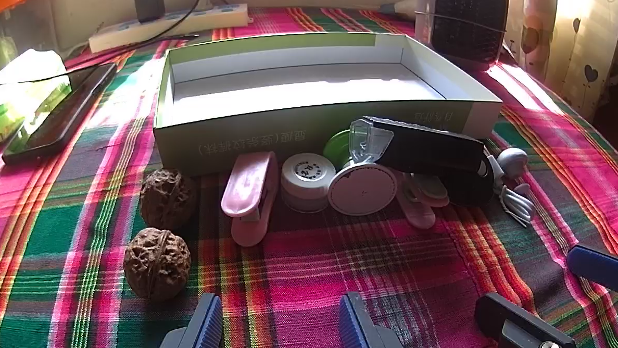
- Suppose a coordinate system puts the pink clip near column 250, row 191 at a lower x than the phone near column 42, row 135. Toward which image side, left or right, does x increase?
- Left.
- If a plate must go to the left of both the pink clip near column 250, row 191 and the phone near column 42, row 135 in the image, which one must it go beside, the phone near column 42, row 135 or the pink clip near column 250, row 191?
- The phone.
